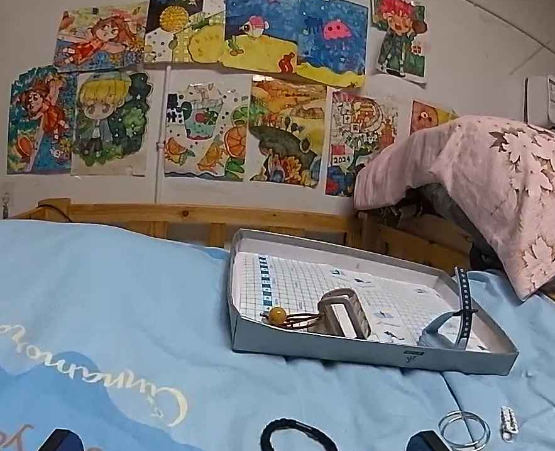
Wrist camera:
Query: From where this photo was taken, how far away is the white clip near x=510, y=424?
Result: Approximately 278 millimetres
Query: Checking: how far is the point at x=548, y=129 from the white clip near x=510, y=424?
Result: Approximately 1574 millimetres
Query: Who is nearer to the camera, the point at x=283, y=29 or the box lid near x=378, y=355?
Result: The box lid near x=378, y=355
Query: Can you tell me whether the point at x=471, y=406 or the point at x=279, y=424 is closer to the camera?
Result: The point at x=279, y=424
